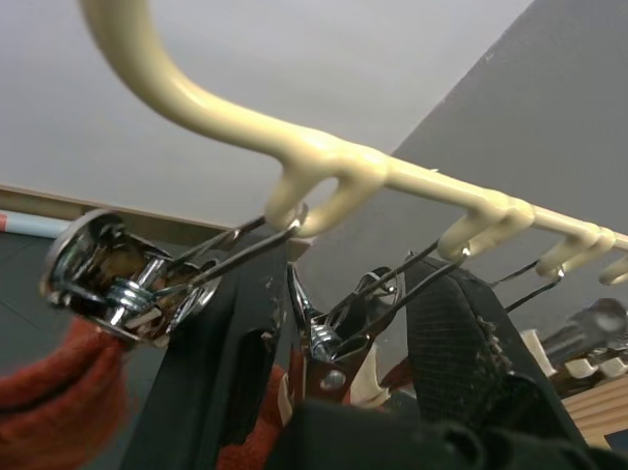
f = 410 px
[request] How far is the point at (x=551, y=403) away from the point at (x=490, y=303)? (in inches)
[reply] 0.7 in.
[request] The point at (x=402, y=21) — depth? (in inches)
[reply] 22.8 in.
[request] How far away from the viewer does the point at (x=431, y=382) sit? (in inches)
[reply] 3.0 in.
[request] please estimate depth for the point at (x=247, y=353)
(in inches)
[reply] 2.5 in.
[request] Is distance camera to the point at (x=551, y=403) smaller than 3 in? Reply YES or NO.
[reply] YES.
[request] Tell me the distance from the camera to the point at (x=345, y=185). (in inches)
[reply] 2.6 in.
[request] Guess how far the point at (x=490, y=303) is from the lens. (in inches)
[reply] 2.9 in.
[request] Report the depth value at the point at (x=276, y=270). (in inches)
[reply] 2.8 in.
